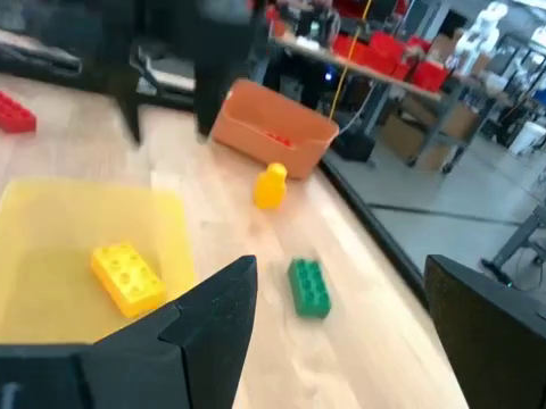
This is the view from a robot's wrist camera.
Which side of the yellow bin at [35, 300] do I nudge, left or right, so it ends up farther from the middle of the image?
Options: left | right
right
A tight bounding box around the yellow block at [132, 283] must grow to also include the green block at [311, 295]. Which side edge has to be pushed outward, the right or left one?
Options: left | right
right
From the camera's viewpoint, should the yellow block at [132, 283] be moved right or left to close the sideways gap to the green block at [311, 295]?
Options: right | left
right
